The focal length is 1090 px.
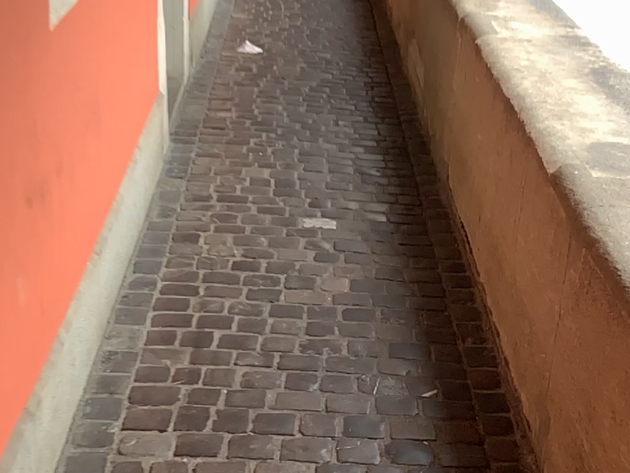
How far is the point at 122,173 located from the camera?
3.04m

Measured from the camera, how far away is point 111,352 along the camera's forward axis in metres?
2.69

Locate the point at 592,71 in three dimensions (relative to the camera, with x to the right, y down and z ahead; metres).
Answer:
(0.79, -0.47, 3.08)

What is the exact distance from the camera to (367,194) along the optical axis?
153 inches

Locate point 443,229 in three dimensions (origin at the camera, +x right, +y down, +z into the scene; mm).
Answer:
(426, -22, 3569)

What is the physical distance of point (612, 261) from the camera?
6.12ft

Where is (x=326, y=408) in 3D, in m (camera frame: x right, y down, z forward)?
(0.03, 0.40, 2.50)

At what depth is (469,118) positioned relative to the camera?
347 centimetres

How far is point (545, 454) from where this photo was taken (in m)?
2.20

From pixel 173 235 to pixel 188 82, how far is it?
1.75 meters

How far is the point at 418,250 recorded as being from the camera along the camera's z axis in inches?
135

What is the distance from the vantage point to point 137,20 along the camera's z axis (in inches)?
128

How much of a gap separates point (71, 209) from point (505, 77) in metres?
1.30

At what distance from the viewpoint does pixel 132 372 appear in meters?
2.61
